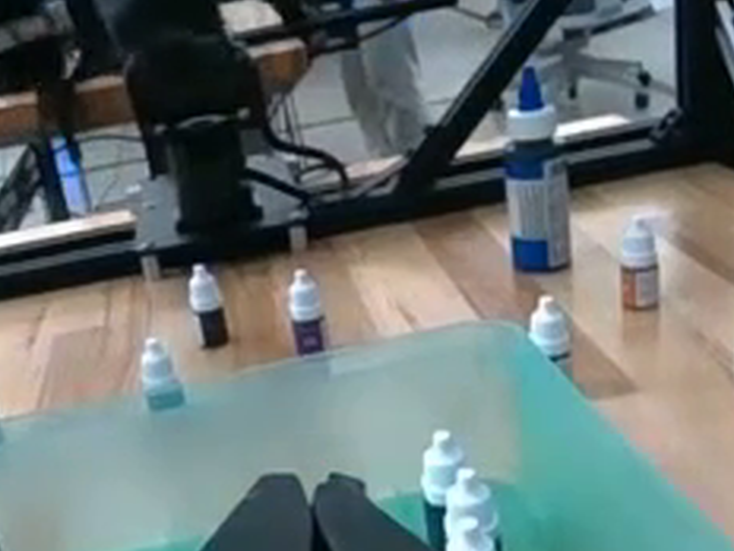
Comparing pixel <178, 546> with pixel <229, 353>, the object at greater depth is pixel <229, 353>.
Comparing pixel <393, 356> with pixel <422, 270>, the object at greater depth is pixel <422, 270>.
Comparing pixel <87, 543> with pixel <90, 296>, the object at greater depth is pixel <90, 296>.
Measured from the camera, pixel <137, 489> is 408 millimeters away.
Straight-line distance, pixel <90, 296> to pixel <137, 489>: 379 millimeters.
